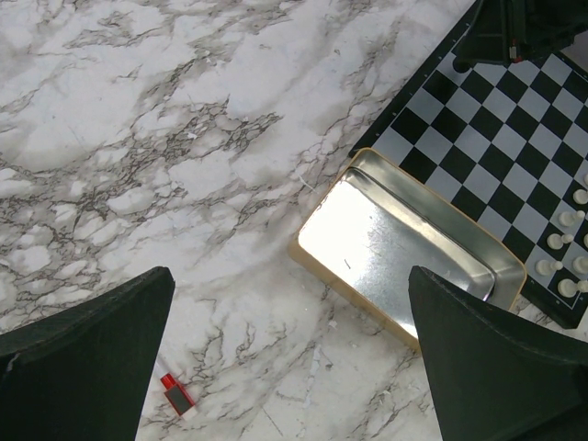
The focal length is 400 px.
L/R offset from the gripper to the board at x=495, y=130 ... 211 mm to the right
axial distance tip to the board ... 270 mm
